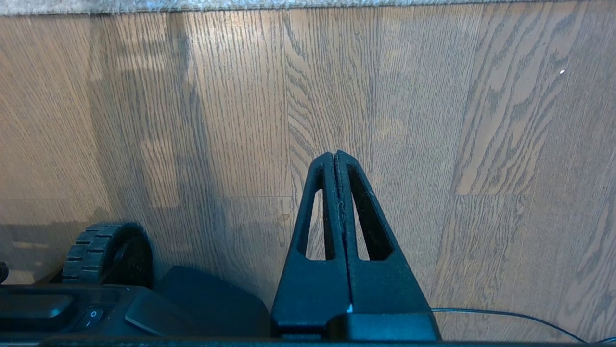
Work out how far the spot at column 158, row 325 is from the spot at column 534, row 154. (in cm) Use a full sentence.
A string stretched from the spot at column 158, row 325 to the spot at column 534, row 154 would measure 54.2 centimeters.
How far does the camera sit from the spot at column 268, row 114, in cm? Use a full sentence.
From the viewpoint of this photo, the spot at column 268, row 114 is 44.3 centimeters away.
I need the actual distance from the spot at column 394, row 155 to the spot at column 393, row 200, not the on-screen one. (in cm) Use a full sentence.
The distance from the spot at column 394, row 155 to the spot at column 393, row 200 is 7.4 centimeters.
